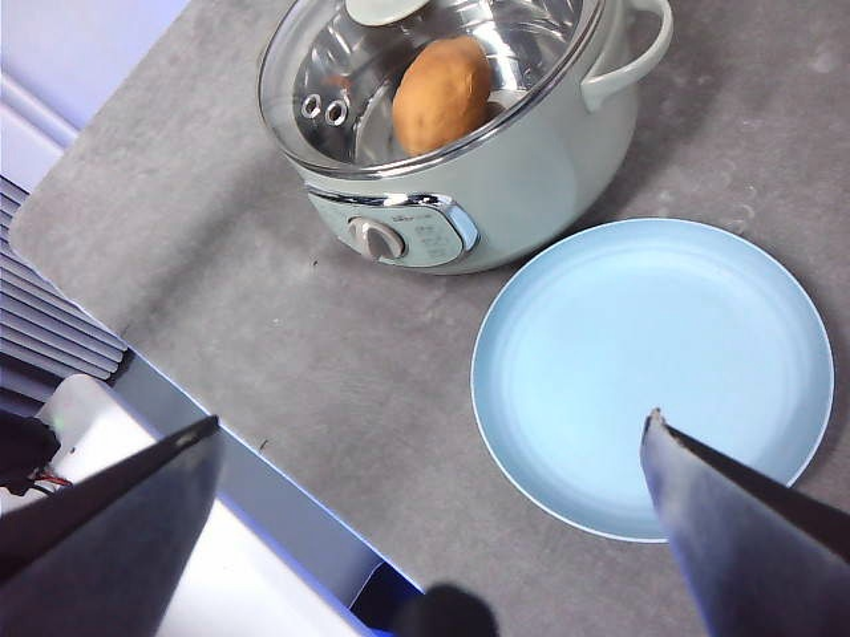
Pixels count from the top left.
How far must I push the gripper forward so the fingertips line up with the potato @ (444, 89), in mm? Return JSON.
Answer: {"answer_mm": 314}
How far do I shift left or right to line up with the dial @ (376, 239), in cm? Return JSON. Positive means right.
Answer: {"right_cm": -3.7}
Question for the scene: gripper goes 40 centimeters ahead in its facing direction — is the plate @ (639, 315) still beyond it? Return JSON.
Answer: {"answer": false}
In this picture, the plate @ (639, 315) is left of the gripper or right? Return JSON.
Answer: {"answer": "right"}
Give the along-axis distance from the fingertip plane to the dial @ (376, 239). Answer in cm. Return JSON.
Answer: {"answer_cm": 25.9}
